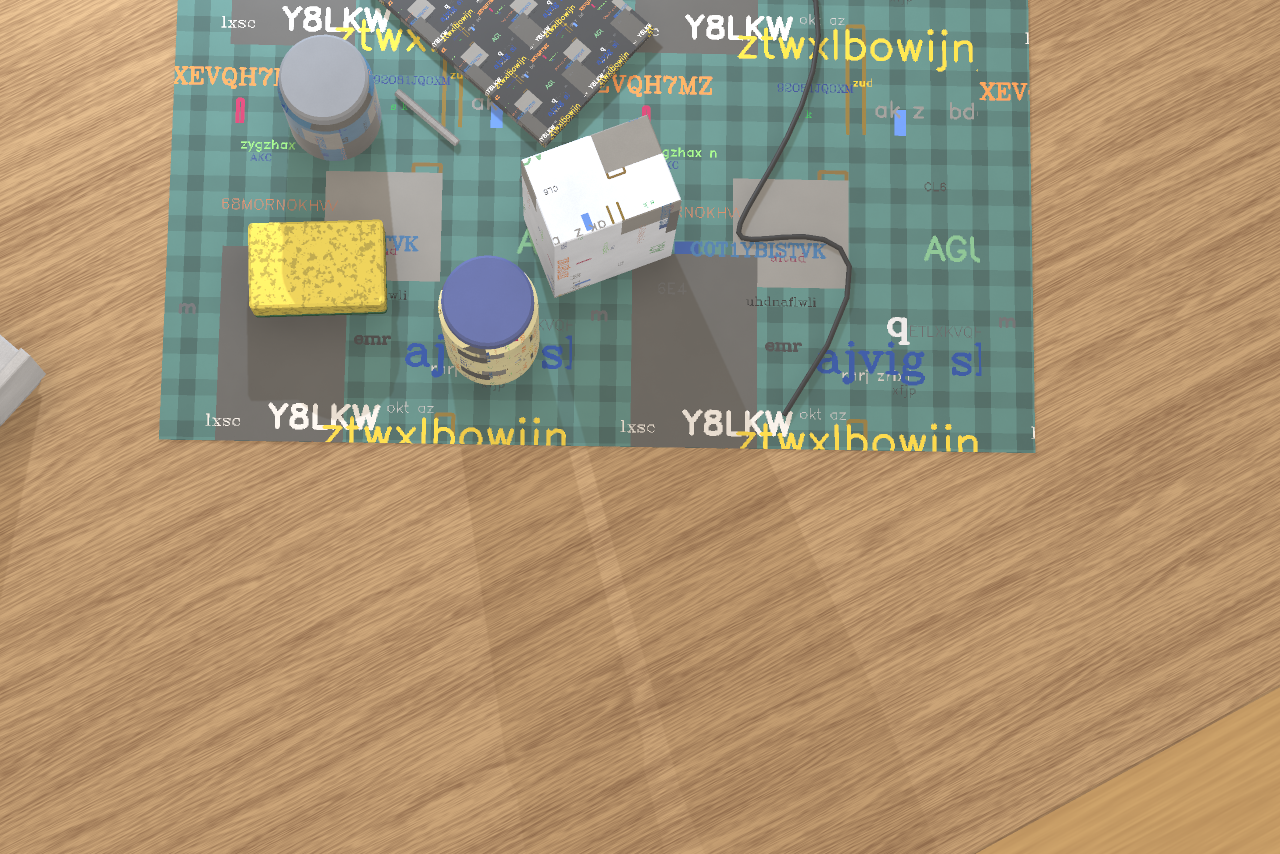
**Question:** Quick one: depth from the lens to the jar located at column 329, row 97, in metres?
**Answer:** approx. 1.78 m

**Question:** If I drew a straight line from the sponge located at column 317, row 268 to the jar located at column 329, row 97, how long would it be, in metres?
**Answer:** approx. 0.13 m

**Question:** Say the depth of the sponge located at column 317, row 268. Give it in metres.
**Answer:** approx. 1.83 m

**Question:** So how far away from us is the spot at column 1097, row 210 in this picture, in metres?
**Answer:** approx. 1.89 m

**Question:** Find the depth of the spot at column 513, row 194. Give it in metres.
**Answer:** approx. 1.88 m

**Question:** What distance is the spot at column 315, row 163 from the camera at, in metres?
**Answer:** approx. 1.88 m

